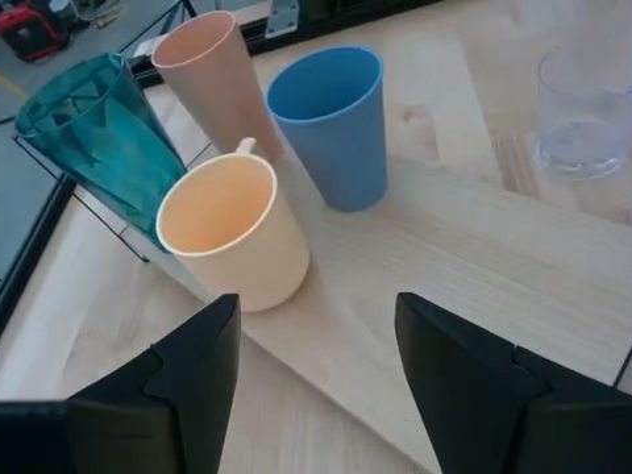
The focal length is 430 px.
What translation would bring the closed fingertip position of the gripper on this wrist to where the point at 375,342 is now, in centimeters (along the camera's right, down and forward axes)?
(3.7, 4.8, 16.5)

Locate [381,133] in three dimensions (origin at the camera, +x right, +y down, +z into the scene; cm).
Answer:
(4.4, -7.1, 30.0)

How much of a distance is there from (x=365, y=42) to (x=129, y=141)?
40.0cm

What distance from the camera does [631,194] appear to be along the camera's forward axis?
0.340 metres

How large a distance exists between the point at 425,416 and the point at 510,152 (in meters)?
0.359

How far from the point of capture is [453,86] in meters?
0.473

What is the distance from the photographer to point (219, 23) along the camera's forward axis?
1.144 feet

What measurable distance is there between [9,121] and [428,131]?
341.2 cm

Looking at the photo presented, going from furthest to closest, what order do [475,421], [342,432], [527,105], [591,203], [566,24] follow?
1. [566,24]
2. [527,105]
3. [591,203]
4. [342,432]
5. [475,421]

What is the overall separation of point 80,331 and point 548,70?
482 mm

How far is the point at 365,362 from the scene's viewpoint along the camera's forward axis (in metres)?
0.269

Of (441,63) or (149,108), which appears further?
(441,63)

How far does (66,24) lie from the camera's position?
11.799 feet

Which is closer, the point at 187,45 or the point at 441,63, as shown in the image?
the point at 187,45

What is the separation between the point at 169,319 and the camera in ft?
1.292

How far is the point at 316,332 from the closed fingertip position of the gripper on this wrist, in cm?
18.6

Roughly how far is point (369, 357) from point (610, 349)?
0.421 ft

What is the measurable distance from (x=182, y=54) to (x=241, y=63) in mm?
62

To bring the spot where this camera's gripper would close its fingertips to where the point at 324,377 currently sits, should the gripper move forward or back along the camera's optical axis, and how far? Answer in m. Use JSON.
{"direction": "forward", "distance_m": 0.161}

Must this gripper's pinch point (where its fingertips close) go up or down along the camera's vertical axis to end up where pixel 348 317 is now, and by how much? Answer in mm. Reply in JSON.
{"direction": "down", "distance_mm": 35}

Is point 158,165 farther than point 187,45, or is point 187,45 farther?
point 187,45

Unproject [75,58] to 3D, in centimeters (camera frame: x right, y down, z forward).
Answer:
(-193.7, -143.9, 327.9)

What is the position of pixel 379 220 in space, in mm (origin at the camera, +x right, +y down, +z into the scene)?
(48, -12, 334)

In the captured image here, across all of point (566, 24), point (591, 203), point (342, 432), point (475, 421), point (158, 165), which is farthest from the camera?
point (566, 24)

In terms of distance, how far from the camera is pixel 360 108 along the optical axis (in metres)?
0.265

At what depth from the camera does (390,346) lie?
0.888 ft

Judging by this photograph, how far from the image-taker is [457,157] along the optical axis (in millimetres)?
411
